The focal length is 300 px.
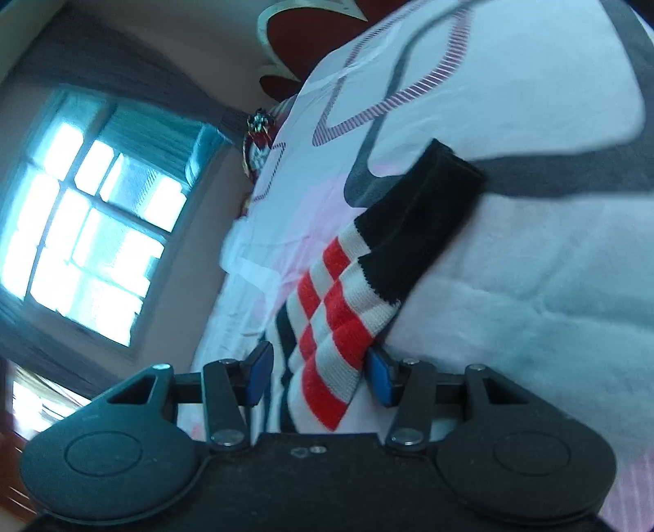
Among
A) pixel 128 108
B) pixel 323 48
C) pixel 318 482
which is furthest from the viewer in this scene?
pixel 128 108

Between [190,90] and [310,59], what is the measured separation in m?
0.82

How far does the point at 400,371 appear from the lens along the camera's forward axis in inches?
3.57

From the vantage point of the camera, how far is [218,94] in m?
1.60

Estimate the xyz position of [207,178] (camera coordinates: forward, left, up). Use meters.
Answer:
(1.752, 0.727, 0.642)

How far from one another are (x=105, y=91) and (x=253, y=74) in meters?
0.98

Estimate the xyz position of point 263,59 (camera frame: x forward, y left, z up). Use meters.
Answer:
(1.432, 0.353, 1.309)

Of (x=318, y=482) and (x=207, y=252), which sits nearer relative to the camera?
(x=318, y=482)

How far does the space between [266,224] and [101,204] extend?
1.84 meters

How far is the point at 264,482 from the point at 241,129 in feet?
6.54

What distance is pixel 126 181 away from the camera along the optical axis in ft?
5.39

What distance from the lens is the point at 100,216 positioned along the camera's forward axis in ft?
5.13

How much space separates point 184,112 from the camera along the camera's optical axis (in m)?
1.53

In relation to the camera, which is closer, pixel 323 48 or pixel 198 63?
pixel 323 48

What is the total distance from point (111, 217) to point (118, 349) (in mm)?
857

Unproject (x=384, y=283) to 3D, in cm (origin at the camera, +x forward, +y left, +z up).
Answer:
(13.0, -2.6, -0.1)

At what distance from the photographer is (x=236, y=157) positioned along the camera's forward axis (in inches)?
70.30

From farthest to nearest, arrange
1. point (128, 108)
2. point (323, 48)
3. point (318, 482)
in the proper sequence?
point (128, 108), point (323, 48), point (318, 482)

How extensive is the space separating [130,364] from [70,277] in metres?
0.72

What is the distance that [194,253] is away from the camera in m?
1.76

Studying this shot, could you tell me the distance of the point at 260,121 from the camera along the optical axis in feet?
4.33

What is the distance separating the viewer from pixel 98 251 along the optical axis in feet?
5.23
